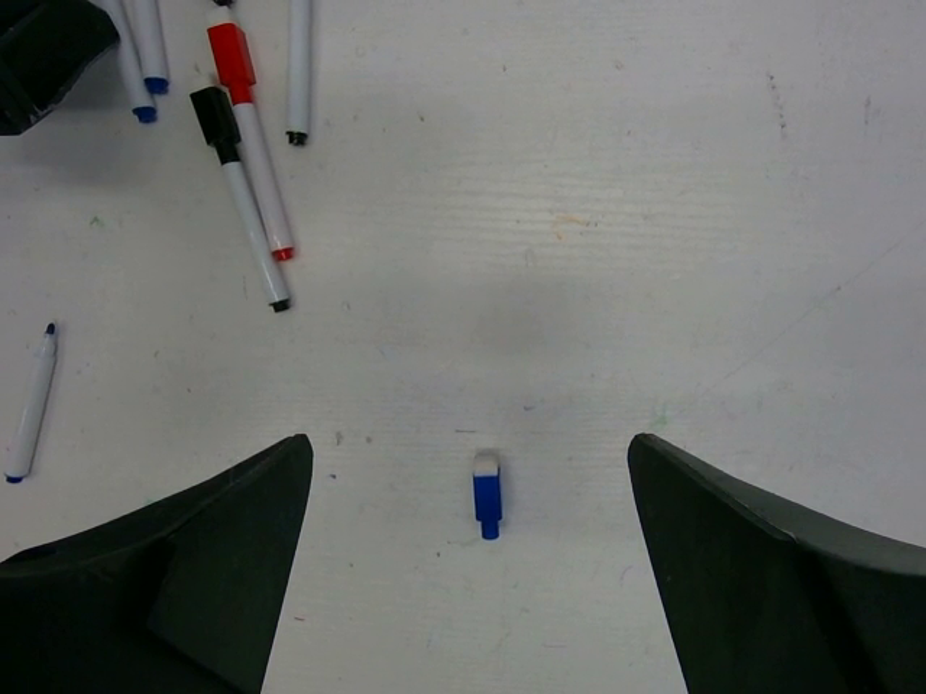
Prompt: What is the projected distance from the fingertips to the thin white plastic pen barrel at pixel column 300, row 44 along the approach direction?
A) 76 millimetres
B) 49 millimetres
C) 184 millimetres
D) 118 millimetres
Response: C)

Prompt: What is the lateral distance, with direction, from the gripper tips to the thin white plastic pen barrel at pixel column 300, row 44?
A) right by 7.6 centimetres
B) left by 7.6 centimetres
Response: B)

